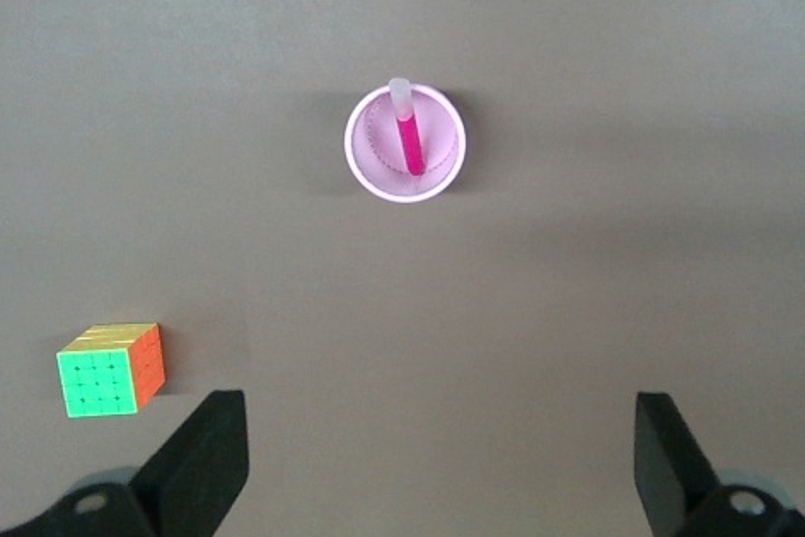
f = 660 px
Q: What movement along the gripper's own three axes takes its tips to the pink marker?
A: left 4.9 cm, up 10.4 cm, forward 31.6 cm
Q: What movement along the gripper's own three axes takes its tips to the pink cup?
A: left 8.6 cm, up 6.1 cm, forward 42.0 cm
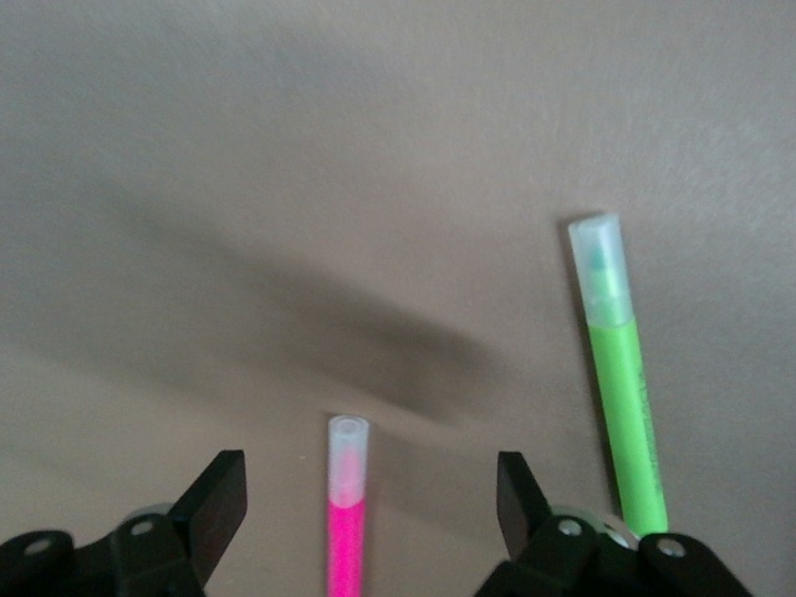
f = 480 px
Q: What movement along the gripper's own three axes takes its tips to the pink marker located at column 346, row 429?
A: left 1.2 cm, up 0.8 cm, forward 3.2 cm
